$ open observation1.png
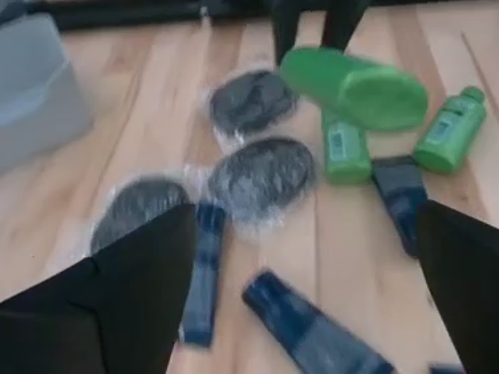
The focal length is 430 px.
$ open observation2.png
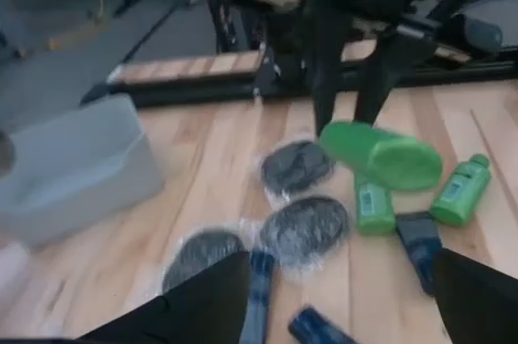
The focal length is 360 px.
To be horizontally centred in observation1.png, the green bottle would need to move left.
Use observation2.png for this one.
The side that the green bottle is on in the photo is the right.
